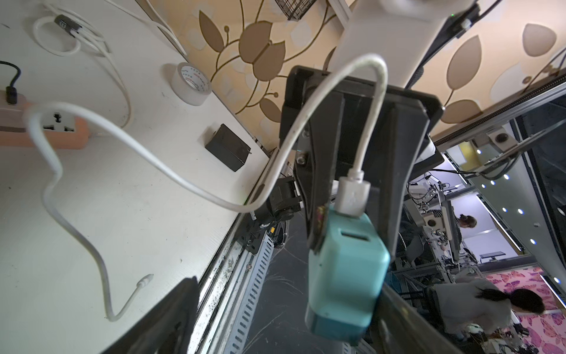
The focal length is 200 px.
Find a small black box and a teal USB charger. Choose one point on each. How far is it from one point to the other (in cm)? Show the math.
Small black box: pixel (228, 147), depth ≈ 50.2 cm
Teal USB charger: pixel (345, 276), depth ≈ 7.9 cm
Difference in the image plane ≈ 19.5 cm
Depth difference = 50.2 - 7.9 = 42.3 cm
Distance = sqrt(difference in the image plane^2 + depth difference^2) = sqrt(19.5^2 + 42.3^2) = 46.6 cm
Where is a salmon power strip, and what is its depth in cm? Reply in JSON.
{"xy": [48, 130], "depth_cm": 27.1}
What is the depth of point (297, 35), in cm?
56.3
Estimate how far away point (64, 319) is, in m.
0.235
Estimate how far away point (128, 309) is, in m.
0.280
